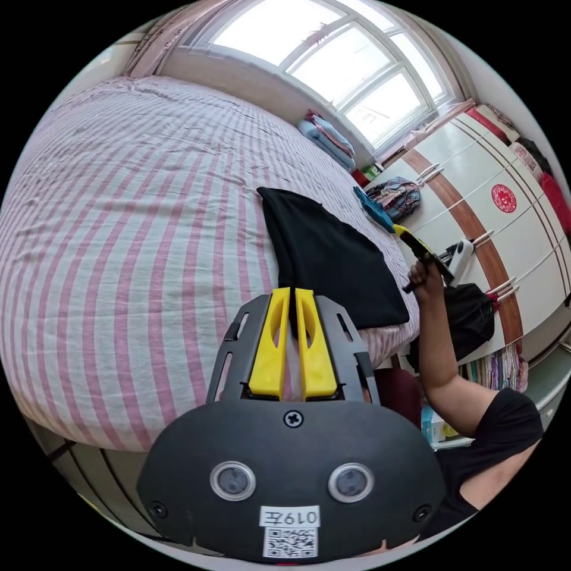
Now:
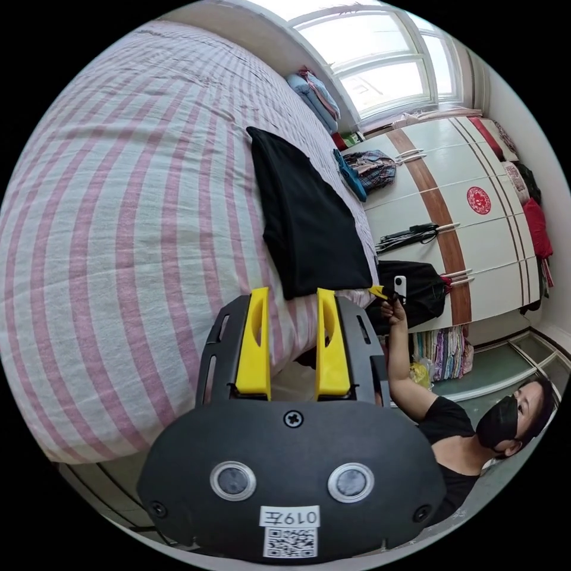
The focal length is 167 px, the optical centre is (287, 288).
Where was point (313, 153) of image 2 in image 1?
[330, 197]
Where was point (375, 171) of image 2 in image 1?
[400, 198]
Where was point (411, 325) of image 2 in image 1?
[463, 355]
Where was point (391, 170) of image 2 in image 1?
[415, 194]
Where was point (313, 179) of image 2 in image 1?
[329, 223]
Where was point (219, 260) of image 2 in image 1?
[229, 309]
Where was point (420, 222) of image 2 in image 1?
[455, 240]
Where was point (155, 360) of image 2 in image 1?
[170, 380]
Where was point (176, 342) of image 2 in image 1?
[188, 370]
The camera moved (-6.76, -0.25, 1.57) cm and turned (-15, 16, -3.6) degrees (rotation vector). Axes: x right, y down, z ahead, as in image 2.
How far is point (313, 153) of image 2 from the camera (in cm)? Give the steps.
Same point in image 1: (330, 197)
Lens distortion: too large to triangulate
Estimated depth ≈ 65.4 cm
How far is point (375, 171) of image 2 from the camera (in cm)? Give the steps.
Same point in image 1: (400, 198)
Lens distortion: too large to triangulate
Estimated depth ≈ 171.7 cm
